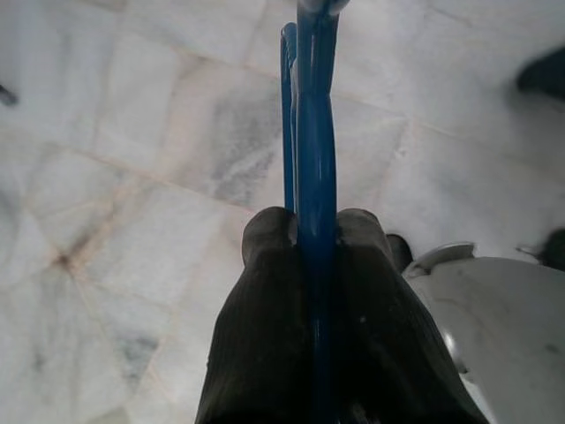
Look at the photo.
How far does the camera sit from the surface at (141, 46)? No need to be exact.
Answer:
It's about 658 mm away.
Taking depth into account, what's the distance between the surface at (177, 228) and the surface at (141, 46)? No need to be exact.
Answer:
Roughly 352 mm.
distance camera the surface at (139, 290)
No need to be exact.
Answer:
It's 678 mm away.
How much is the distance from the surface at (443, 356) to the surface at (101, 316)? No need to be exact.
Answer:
Around 757 mm.
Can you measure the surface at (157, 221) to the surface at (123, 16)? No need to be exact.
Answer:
Around 402 mm, point to point.
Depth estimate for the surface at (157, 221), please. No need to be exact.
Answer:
Maybe 670 mm.
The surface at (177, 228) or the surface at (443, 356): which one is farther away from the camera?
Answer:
Farther: the surface at (177, 228)
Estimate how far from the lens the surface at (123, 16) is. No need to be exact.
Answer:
About 669 mm.
